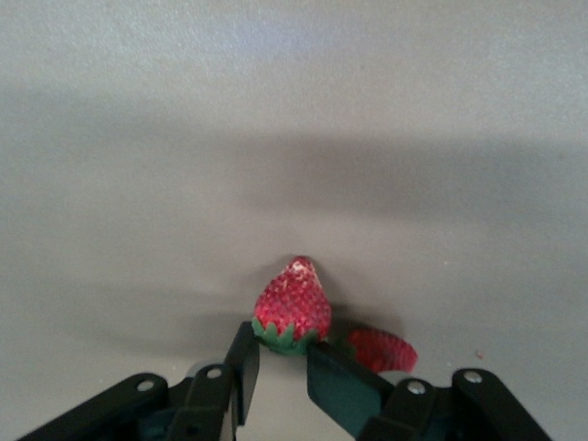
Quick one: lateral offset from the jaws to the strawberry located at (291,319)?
Right 0.002 m.
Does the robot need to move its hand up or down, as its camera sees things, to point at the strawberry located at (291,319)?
Up.
